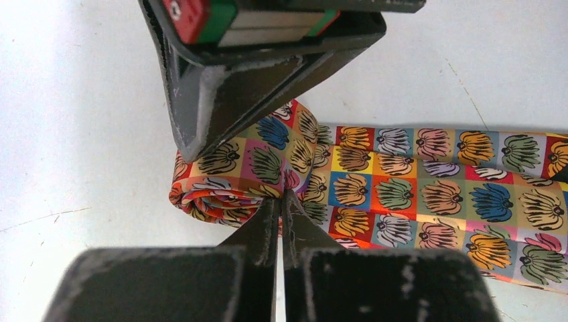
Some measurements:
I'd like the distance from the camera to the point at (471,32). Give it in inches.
6.8 in from the camera.
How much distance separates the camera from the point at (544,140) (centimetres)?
It's 14.6 cm away.
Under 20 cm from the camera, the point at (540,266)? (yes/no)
yes
